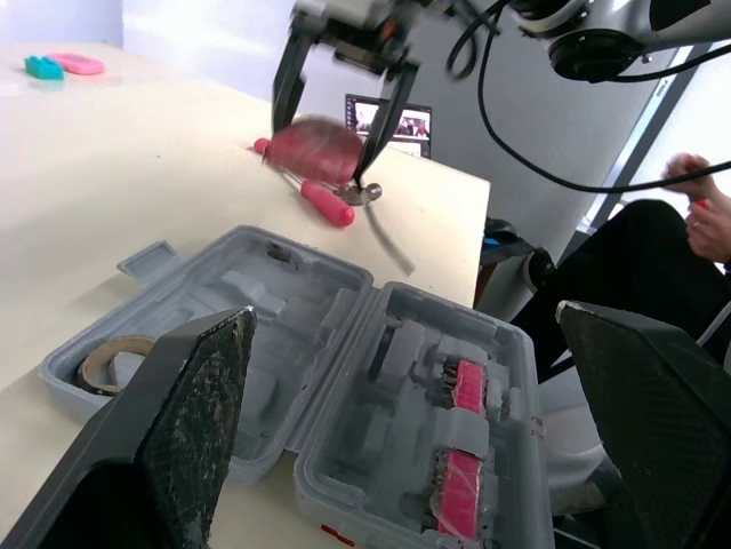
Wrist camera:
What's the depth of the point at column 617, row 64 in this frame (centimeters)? 31.8 cm
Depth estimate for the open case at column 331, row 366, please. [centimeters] 26.1 cm
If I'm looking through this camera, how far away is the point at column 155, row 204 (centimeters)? 39.7 cm
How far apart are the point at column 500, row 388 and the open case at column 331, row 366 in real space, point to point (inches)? 4.3 in
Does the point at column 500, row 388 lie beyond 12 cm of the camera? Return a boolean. True
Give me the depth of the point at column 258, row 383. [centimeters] 23.9 cm
